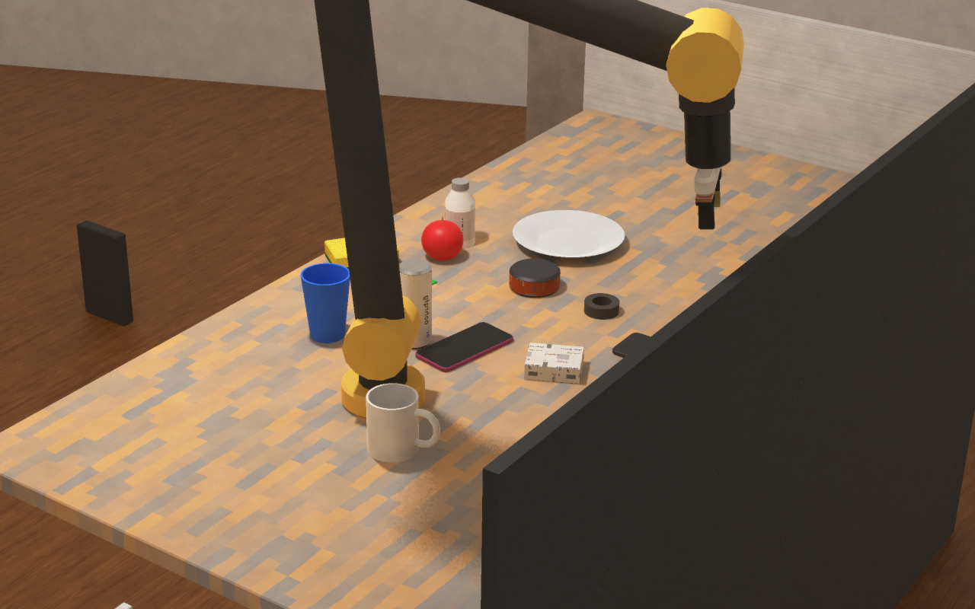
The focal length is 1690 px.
What is the distance between the camera and the cup near (326, 301)?
Around 8.5ft
Identify the one closer to the camera: the spot at (601, 235) or the spot at (382, 390).
The spot at (382, 390)
What is the depth value of the bottle near (461, 209)?
Around 9.6ft
Tell me how far into the scene the phone near (464, 346) sits, measured from the camera.
Around 8.6ft
whats closer to the camera the spot at (499, 582) or the spot at (433, 438)
The spot at (499, 582)
